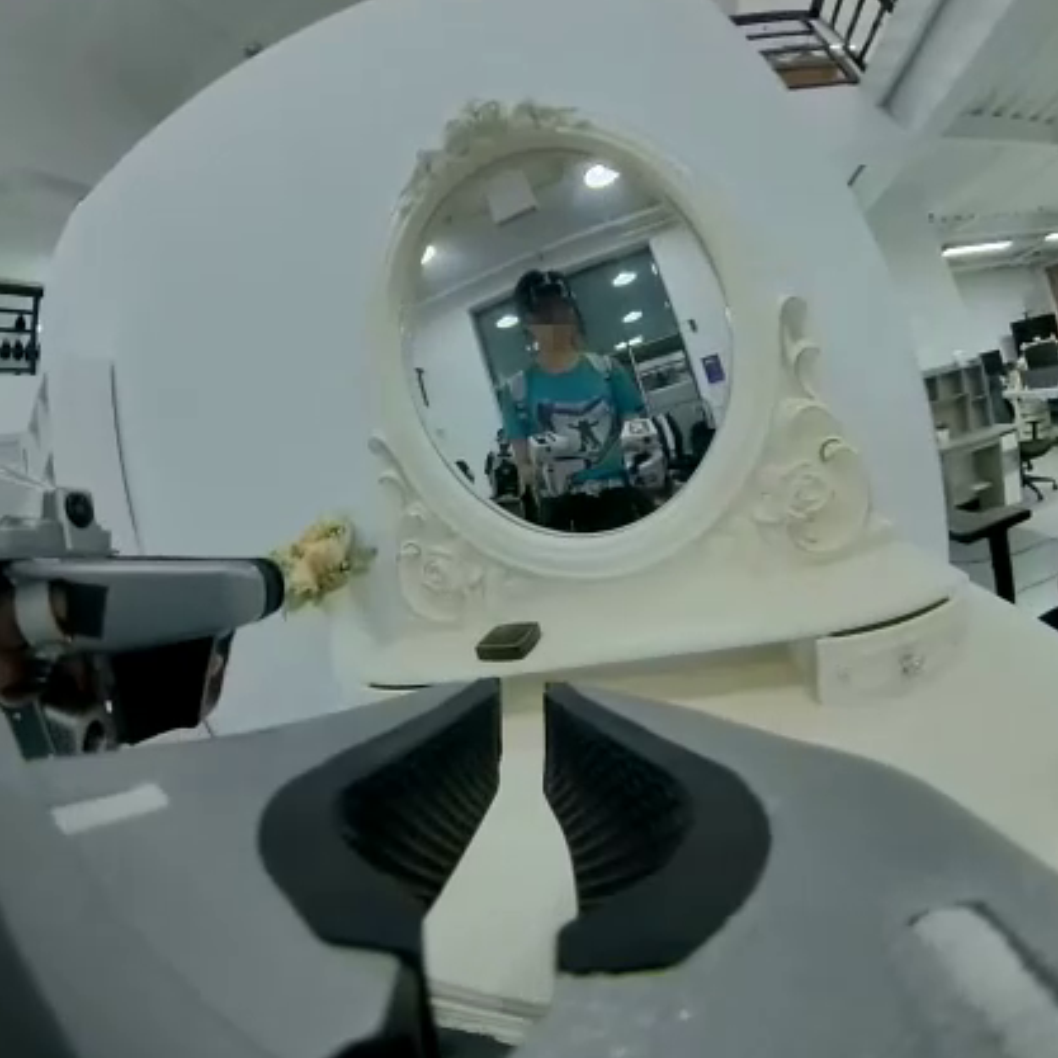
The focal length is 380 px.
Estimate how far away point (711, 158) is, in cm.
36.7
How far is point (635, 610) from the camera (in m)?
0.463
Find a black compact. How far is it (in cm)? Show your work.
Position in the image: (511, 645)
Edge pixels: (477, 646), (537, 639)
Apparent size = √((537 − 477)² + (646 − 639)²) = 60 px
True size ≈ 7.3 cm
Distance from the camera = focal length × true size / apparent size = 380 × 7.3 / 60 = 46.2 cm
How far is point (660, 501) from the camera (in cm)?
48.5
